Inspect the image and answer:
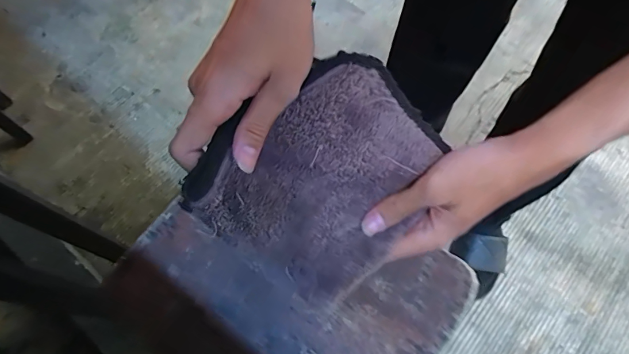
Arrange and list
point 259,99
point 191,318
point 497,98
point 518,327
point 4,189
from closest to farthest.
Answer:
point 259,99 → point 191,318 → point 4,189 → point 518,327 → point 497,98

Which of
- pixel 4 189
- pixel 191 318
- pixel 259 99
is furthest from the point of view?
pixel 4 189

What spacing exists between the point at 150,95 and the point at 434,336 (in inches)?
38.20

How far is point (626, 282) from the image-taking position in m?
0.893

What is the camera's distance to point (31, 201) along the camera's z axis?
18.33 inches

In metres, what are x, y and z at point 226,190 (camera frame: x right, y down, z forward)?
(-0.055, 0.008, 0.251)

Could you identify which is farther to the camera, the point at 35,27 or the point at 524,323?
the point at 35,27

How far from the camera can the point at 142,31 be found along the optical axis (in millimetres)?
1140

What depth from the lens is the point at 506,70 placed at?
3.657ft

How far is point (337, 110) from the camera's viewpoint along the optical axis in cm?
26.5

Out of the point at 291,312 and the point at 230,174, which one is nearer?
the point at 230,174

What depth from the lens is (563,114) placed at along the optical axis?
26.0 centimetres

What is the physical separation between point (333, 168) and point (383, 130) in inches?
1.73

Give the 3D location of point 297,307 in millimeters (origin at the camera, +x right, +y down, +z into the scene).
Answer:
(-16, 124, 380)

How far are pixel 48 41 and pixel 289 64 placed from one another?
121.6cm

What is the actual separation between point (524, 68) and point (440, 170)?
103.0 centimetres

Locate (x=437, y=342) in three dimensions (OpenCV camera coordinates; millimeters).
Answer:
(112, 151, 364)

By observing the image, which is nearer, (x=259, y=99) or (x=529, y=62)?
(x=259, y=99)

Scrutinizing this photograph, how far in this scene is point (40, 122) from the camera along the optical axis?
1.033 m

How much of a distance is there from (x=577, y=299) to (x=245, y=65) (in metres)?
0.950

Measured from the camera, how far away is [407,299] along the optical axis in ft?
1.255

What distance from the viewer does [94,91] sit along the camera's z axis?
1.078m

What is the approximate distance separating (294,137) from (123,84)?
0.996 metres
